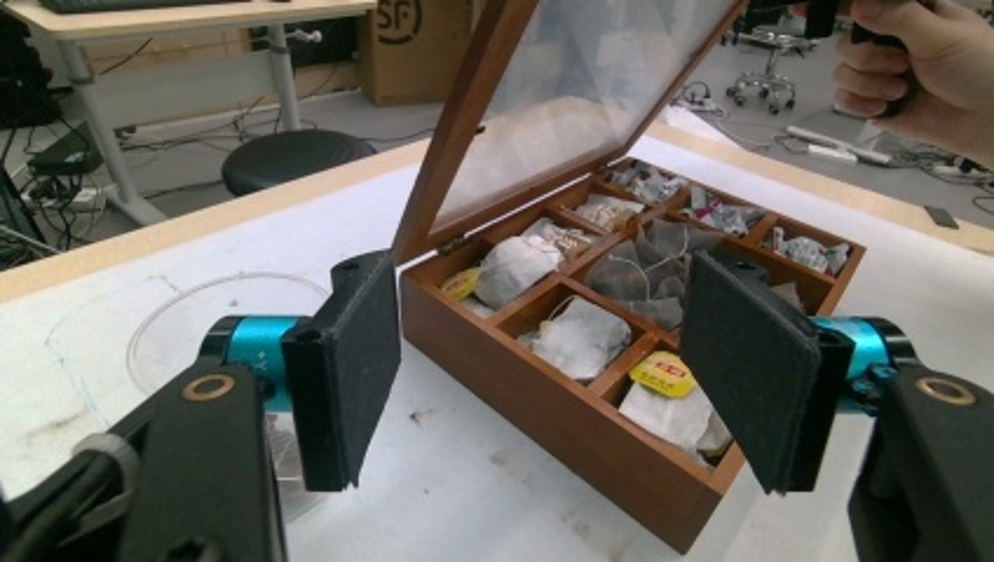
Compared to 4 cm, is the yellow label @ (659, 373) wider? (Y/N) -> N
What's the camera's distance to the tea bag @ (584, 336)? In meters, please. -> ~0.259 m
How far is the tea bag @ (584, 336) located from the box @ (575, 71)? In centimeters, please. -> ~13.9 cm
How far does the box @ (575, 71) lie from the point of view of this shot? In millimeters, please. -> ~267 mm
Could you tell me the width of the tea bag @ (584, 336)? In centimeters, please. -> ~3.6 cm
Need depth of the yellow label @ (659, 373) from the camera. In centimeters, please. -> ~24.1 cm
